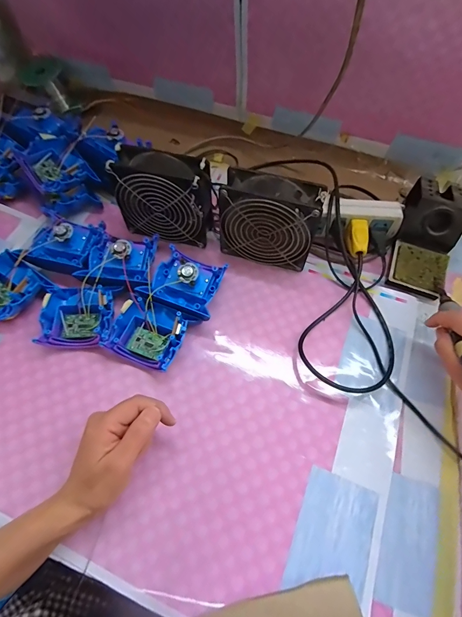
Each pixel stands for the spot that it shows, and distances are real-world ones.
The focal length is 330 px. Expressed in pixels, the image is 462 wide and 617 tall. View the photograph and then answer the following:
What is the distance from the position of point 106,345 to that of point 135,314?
0.049 m

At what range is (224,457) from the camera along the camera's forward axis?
0.340m

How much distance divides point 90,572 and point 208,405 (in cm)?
18.0

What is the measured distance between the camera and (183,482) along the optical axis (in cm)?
33.0

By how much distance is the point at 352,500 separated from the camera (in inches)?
12.78

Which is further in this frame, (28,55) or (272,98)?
(28,55)

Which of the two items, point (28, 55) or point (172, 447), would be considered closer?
point (172, 447)

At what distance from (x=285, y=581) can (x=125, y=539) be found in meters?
0.151

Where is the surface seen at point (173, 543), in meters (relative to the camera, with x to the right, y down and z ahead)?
(-0.055, 0.222, 0.310)

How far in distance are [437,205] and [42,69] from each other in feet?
2.160

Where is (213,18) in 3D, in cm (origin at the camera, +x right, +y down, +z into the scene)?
(-2.4, -39.6, 44.1)

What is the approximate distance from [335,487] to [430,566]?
101mm

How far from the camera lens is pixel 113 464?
280 millimetres

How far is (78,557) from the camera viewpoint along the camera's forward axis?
0.303 metres

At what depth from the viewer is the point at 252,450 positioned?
1.132 feet

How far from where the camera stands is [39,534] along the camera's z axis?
0.895 ft

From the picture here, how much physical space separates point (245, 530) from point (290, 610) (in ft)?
0.218

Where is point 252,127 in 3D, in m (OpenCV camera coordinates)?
(0.038, -0.313, 0.561)

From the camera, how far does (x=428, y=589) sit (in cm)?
29.3

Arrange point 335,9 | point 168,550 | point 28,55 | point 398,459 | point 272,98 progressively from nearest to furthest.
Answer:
point 168,550
point 398,459
point 335,9
point 272,98
point 28,55

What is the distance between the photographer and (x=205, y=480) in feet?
1.081

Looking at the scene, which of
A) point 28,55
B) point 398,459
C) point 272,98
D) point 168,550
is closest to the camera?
point 168,550

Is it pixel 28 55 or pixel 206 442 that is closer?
pixel 206 442
